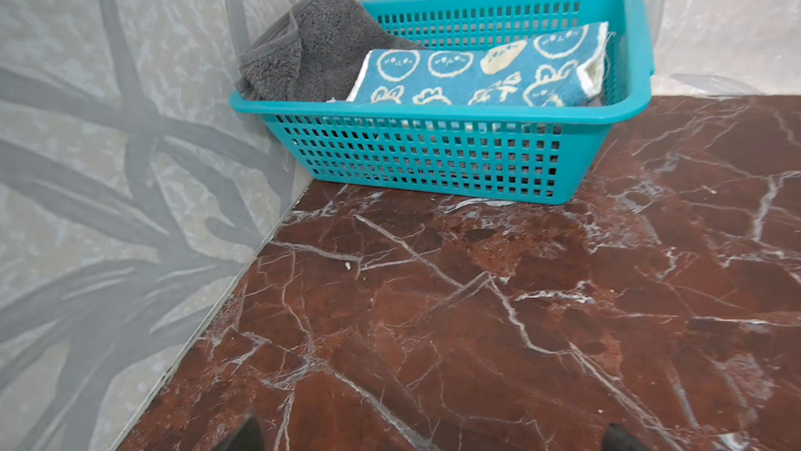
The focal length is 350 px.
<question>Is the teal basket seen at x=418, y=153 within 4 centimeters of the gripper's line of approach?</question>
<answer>yes</answer>
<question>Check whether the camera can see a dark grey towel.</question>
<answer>yes</answer>
